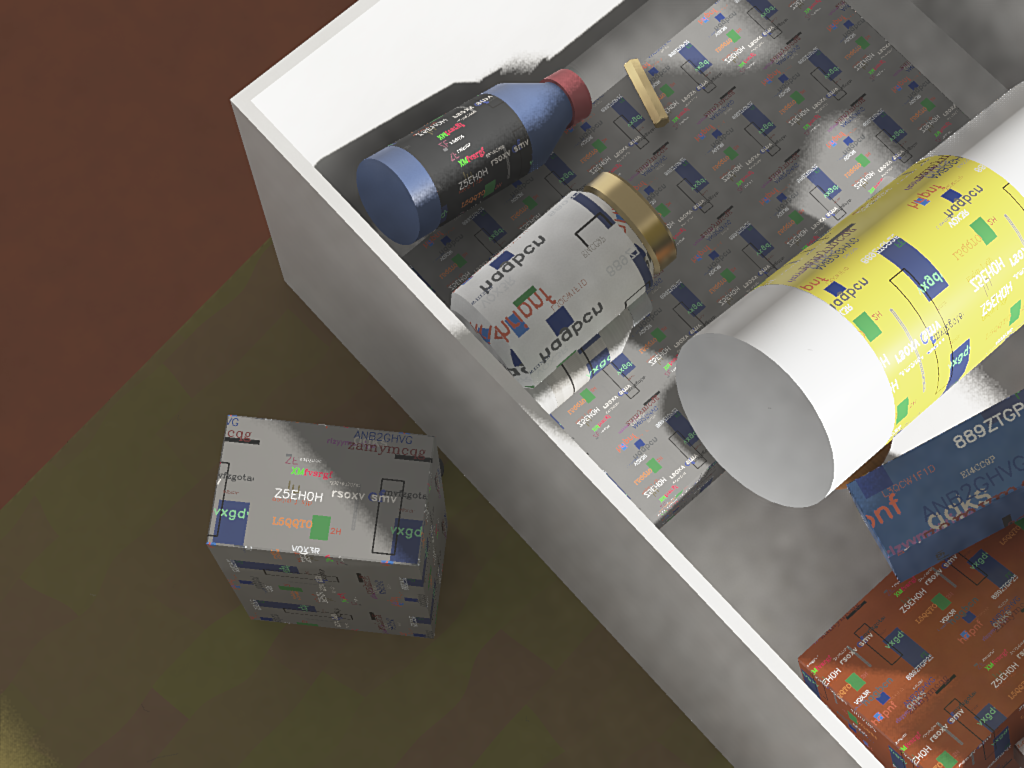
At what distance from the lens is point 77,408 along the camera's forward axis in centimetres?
203.7

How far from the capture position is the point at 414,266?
105.5cm

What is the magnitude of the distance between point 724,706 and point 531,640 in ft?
0.463

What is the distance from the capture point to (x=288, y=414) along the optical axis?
1.092 m

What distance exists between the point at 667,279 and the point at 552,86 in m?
0.121

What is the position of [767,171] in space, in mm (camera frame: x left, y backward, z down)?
(-140, -1074, -116)

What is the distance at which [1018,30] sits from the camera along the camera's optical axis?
3.618ft

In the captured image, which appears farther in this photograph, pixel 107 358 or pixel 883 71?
pixel 107 358

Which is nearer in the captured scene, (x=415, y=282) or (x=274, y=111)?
(x=415, y=282)

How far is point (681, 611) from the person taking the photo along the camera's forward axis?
0.879 meters

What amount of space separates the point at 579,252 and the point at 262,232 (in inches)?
47.35

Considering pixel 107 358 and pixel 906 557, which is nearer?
pixel 906 557

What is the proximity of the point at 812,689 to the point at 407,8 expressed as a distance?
39.6cm

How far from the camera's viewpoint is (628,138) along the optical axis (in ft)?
3.542

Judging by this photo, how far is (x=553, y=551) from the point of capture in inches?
40.28

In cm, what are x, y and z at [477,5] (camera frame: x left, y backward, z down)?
(1.8, -100.9, -19.5)

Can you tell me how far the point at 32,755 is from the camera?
103.0 centimetres

